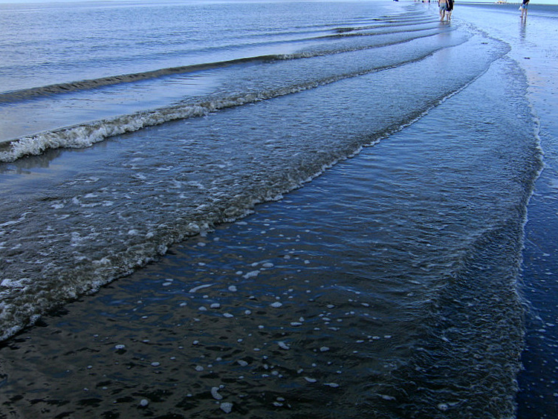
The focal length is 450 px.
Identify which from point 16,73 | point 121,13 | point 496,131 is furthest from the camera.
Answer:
point 121,13

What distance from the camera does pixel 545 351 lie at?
3.31m

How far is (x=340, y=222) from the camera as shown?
5.52m

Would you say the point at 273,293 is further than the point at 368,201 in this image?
No

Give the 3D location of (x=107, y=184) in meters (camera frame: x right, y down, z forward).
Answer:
(-2.57, -0.37, 6.78)

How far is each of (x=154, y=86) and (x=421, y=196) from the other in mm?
11678

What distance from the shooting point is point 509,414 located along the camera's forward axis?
9.02 ft

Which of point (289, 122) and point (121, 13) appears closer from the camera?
point (289, 122)

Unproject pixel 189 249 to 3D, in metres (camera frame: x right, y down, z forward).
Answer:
(-0.98, 0.44, 4.94)

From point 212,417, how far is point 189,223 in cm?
297

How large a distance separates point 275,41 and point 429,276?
88.0ft

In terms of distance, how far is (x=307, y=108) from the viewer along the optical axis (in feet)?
38.2

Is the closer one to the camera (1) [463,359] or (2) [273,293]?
(1) [463,359]

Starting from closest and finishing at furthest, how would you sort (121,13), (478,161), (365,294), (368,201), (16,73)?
1. (365,294)
2. (368,201)
3. (478,161)
4. (16,73)
5. (121,13)

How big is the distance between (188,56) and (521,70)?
14815 mm

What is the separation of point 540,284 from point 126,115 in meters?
9.37

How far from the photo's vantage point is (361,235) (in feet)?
16.9

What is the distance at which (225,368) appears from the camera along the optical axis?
3.21 m

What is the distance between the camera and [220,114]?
1133cm

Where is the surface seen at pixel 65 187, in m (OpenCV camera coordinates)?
(-3.18, -0.32, 6.72)

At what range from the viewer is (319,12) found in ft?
240

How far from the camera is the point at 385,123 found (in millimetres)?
10159

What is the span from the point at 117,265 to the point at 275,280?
1620mm
